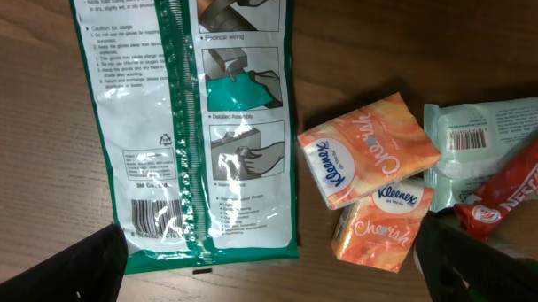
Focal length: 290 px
**Relative to the TCP, is the red packet at [523, 179] off to the right?**
yes

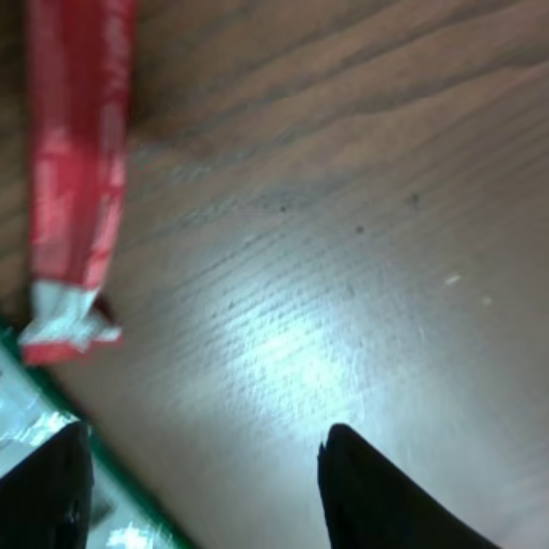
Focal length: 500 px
**Relative to the TCP, is the red packet at [81, 29] off to the right?**
no

